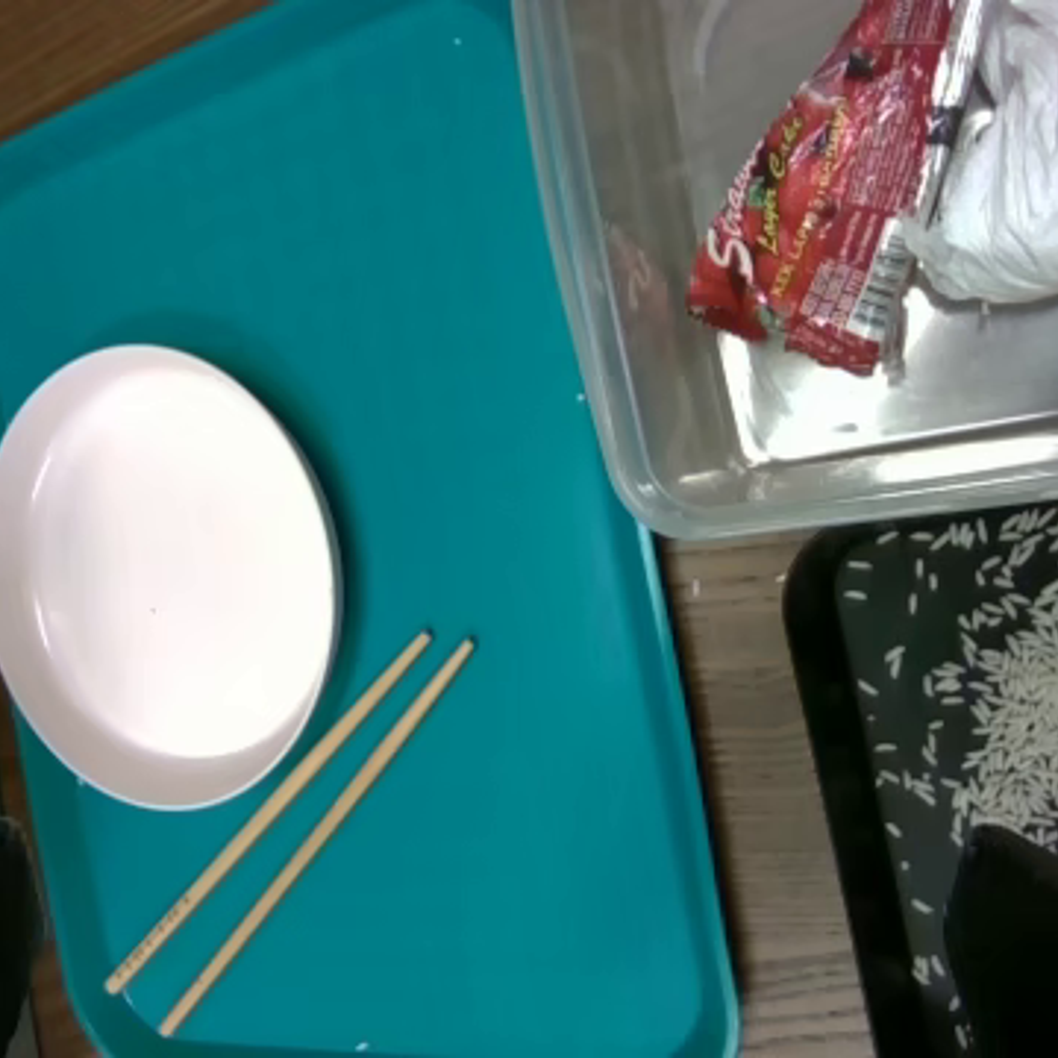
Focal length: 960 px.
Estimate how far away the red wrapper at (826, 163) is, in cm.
25.6
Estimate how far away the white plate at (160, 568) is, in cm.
39.8
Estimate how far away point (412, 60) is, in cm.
34.1
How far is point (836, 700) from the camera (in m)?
0.29
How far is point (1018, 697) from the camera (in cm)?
27.4
